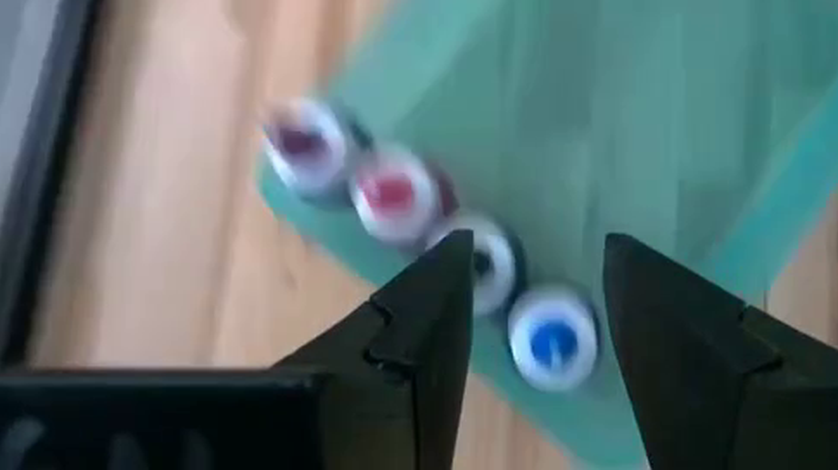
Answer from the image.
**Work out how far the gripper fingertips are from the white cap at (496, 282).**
0.077 m

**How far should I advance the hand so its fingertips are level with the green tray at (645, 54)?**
0.197 m

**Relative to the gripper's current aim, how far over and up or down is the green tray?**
0.066 m right and 0.010 m up

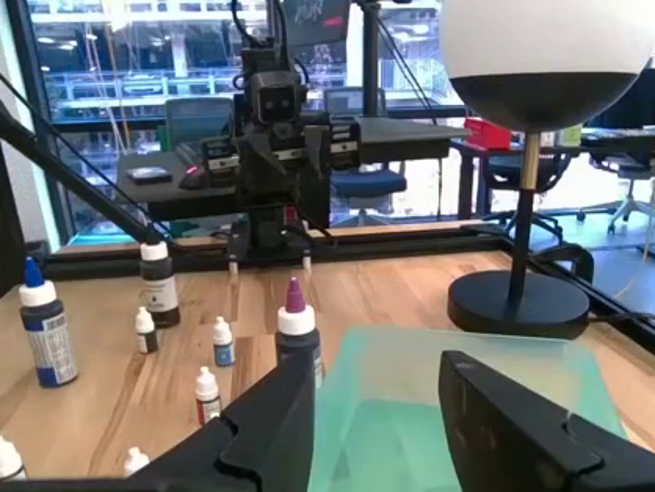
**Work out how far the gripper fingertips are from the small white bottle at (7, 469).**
0.326 m

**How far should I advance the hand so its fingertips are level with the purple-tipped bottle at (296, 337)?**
0.236 m

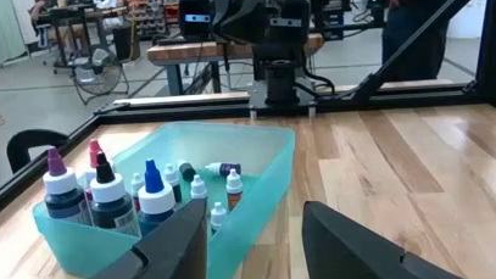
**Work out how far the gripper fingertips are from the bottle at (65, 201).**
0.286 m

